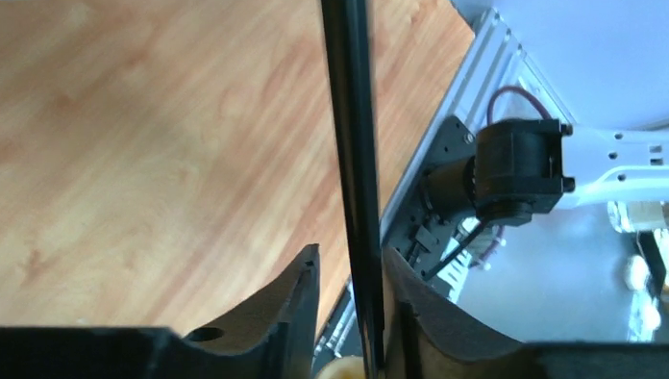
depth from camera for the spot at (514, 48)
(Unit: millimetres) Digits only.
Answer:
605
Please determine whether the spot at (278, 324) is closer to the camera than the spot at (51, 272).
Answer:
yes
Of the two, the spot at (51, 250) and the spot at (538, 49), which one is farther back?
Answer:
spot at (538, 49)
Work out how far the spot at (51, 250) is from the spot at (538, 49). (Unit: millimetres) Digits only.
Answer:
641
